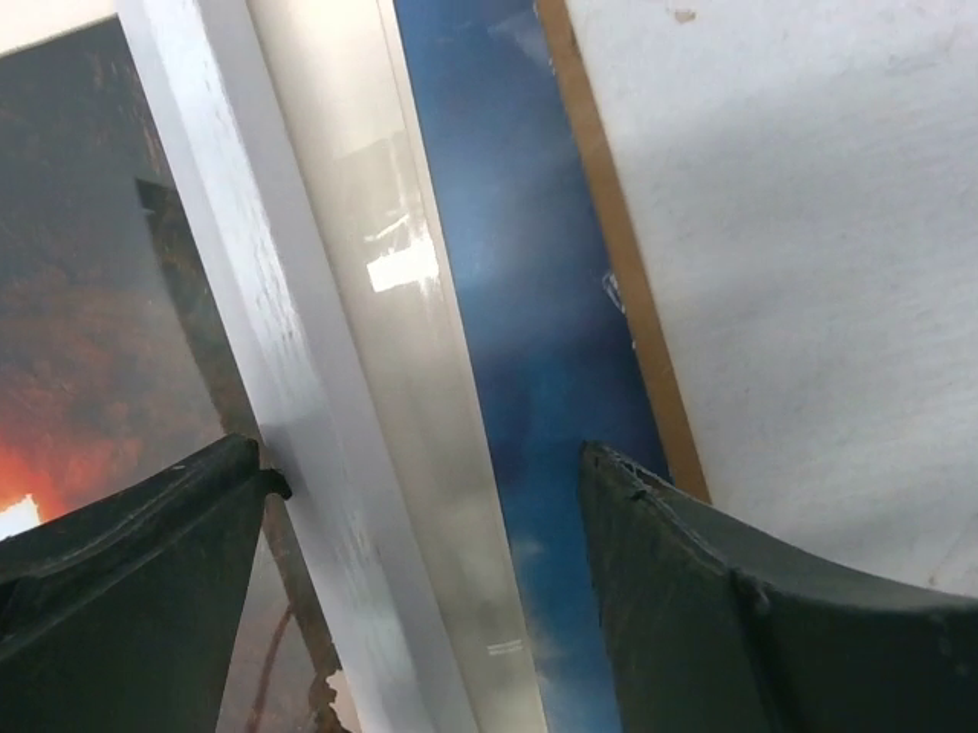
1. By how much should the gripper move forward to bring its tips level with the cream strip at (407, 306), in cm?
2.9
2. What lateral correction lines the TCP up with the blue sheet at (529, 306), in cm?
2.5 to the right
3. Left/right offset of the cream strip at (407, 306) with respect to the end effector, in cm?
0.3 to the left
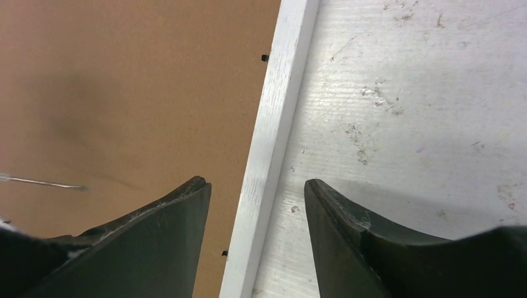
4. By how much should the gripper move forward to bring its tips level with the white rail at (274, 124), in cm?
5.8
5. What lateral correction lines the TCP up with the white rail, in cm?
1.3 to the right
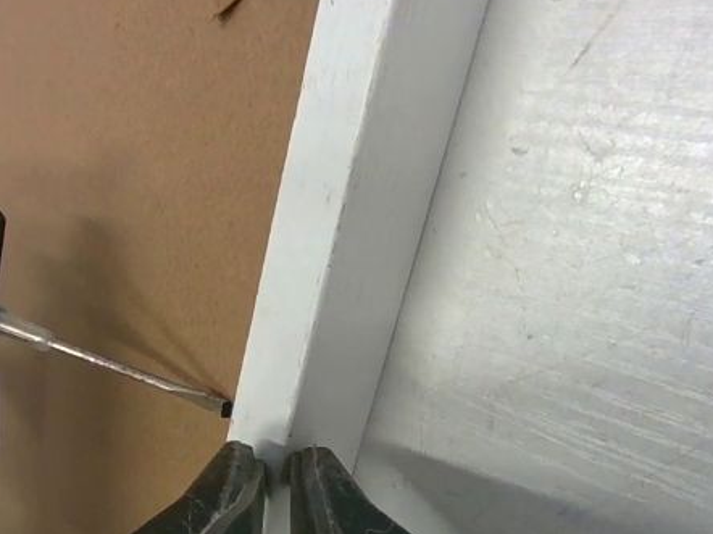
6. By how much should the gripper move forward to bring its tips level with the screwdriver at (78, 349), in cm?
6.3
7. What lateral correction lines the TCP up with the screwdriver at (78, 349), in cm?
6.3 to the left
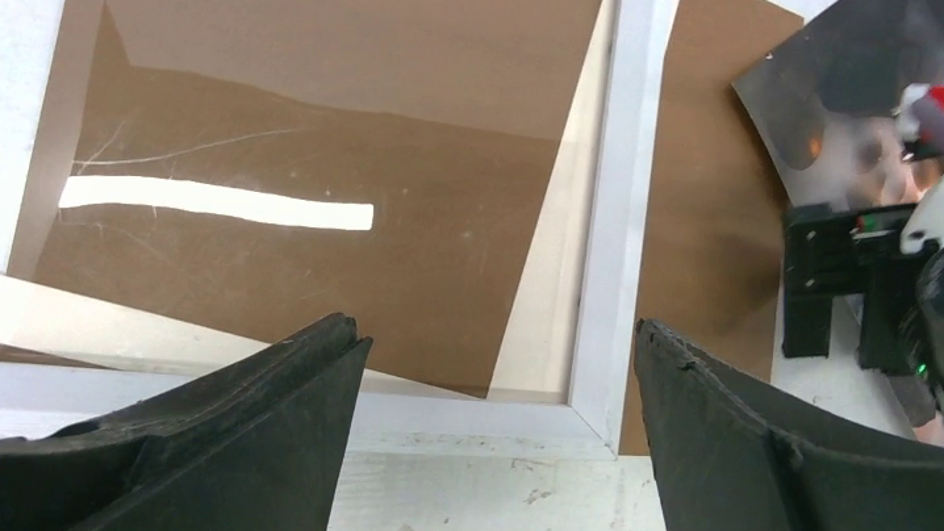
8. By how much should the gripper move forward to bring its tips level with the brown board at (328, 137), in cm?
13.4
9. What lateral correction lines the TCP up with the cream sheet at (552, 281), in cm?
2.5 to the right
